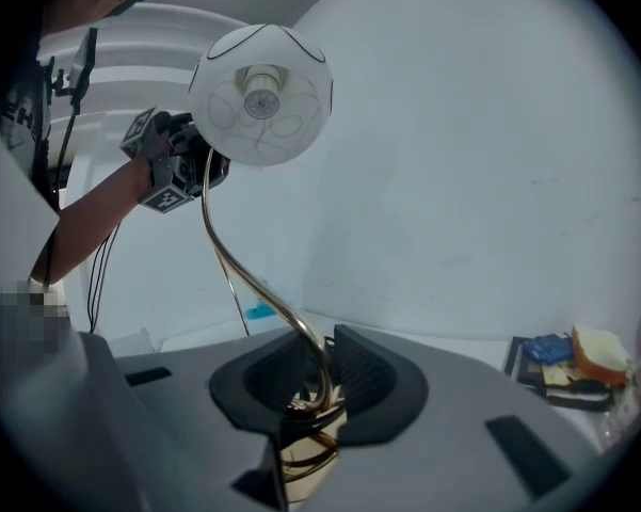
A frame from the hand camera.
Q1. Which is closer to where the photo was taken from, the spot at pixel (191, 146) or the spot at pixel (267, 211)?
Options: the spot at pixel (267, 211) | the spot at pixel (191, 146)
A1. the spot at pixel (191, 146)

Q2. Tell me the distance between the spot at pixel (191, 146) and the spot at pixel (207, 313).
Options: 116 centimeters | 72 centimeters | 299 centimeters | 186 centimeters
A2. 72 centimeters

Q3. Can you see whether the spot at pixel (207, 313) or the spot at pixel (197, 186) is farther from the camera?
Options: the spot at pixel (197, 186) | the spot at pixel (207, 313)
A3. the spot at pixel (207, 313)

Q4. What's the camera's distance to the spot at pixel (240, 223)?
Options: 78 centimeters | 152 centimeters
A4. 78 centimeters

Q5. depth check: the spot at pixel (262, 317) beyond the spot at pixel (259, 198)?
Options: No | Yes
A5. No

